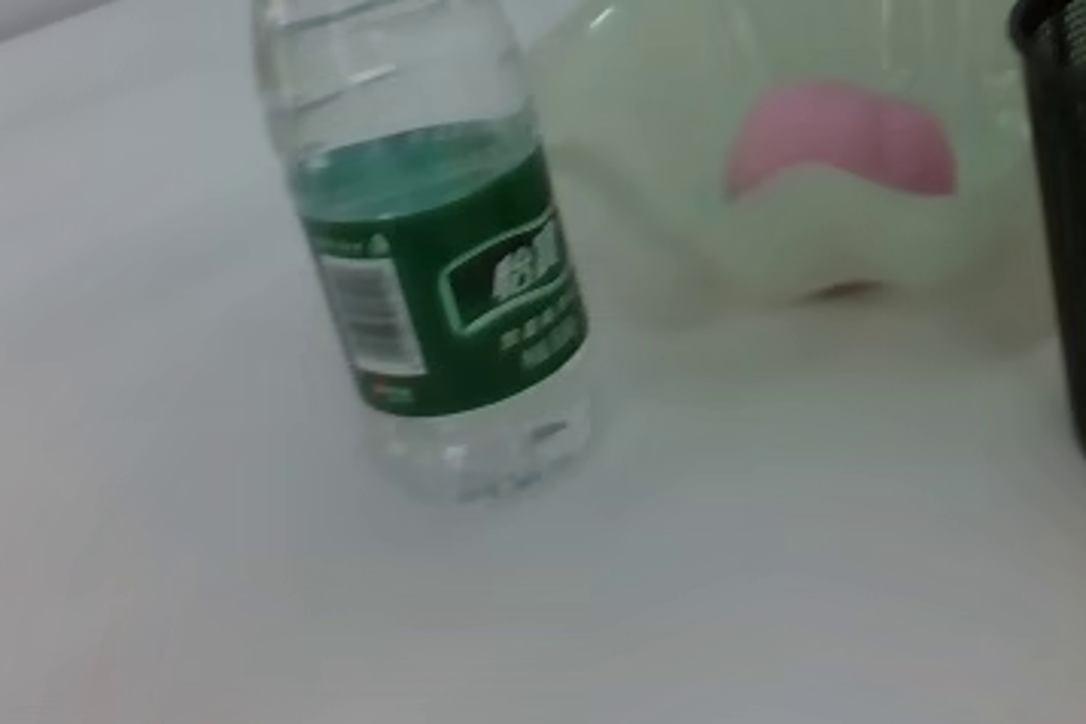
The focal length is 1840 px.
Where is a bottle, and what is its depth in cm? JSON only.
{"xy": [390, 59], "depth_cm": 41.2}
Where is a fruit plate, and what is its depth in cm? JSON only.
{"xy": [889, 4], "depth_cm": 62.5}
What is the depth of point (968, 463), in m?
0.43
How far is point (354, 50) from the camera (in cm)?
41.0
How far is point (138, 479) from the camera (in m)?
0.49
